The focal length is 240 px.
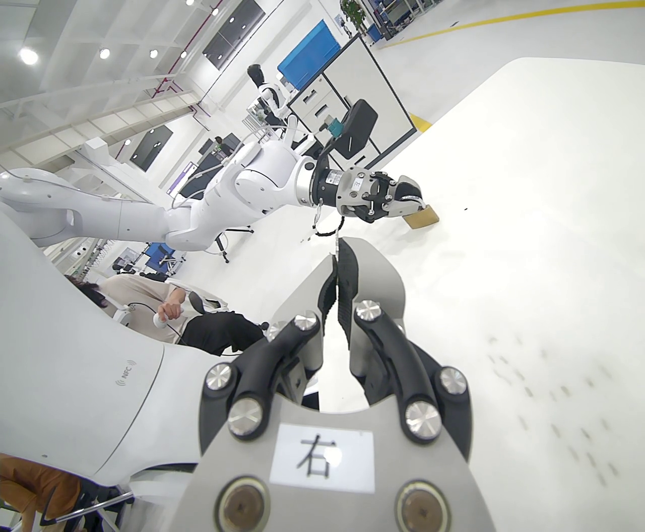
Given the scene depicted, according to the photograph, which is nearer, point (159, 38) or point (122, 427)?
point (122, 427)

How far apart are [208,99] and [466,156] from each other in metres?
6.42

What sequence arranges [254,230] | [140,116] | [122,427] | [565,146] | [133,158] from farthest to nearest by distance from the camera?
[133,158] > [140,116] > [254,230] > [122,427] > [565,146]

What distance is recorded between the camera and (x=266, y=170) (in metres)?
0.36

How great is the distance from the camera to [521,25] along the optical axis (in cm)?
199.7

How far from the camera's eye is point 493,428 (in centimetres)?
18.2

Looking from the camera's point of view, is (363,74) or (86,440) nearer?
(86,440)

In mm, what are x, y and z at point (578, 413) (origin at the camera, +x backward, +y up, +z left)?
(-151, -109, -174)

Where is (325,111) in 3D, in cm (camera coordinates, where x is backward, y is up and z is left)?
(-206.3, 125.1, 0.2)

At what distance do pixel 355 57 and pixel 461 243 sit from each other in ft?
7.09

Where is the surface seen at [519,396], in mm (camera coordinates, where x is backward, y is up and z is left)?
(-182, -110, -152)

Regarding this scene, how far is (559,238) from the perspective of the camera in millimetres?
225

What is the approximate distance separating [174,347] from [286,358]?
46.0 cm

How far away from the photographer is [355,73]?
6.232ft

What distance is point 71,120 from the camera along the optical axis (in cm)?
348.1

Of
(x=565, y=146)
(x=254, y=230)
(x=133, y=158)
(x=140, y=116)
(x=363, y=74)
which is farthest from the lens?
(x=133, y=158)

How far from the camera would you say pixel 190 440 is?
35.1 centimetres

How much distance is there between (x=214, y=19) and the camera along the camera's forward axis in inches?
174.07

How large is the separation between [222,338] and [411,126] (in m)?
2.31

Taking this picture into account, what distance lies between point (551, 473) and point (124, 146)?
673.5 cm

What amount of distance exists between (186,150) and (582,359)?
6475 millimetres

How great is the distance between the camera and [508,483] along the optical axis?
0.16 meters

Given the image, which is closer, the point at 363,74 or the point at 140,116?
the point at 363,74
